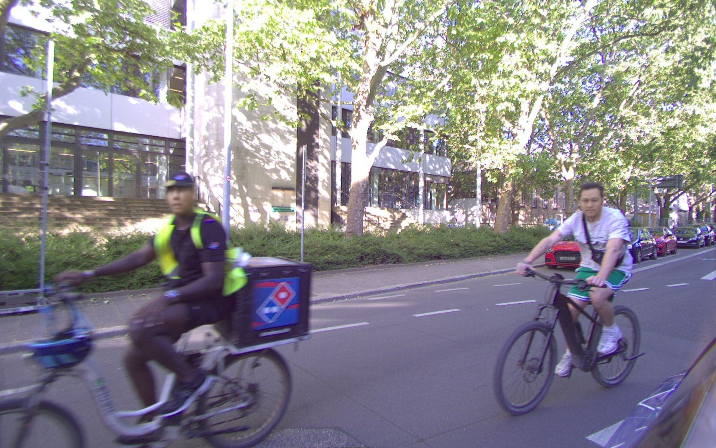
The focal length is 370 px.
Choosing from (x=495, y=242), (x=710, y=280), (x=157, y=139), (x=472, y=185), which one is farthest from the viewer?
(x=472, y=185)

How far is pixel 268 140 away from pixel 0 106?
10749 mm

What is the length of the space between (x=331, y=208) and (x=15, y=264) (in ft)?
50.9

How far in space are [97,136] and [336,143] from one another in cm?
1262

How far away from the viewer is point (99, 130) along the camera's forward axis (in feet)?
57.5

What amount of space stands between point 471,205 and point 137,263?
43.7 meters

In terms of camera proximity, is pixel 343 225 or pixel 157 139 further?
pixel 157 139

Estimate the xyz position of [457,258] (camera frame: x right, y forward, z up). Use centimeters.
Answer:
(384, 1367, -139)

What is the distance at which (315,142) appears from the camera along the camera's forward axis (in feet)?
63.4

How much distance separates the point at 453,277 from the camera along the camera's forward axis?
33.6 ft

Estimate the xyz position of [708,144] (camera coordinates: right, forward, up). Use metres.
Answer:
(27.90, 29.07, 5.69)

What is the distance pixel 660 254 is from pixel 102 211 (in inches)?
920

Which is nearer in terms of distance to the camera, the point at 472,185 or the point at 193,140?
the point at 193,140

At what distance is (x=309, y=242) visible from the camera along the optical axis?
1045cm

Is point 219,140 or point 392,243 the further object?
point 219,140

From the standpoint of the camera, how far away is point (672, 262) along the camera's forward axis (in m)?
14.4

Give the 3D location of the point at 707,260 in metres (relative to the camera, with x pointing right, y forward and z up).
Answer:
(14.93, 15.61, -1.63)

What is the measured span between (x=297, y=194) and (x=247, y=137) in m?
3.56

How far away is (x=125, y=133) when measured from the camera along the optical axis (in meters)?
18.2

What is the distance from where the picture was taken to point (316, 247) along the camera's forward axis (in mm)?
10296

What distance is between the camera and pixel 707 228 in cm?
2802

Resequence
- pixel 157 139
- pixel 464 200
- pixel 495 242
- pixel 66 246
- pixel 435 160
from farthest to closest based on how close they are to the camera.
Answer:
pixel 464 200 > pixel 435 160 > pixel 157 139 > pixel 495 242 > pixel 66 246

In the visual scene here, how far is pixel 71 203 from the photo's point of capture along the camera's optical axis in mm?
12894
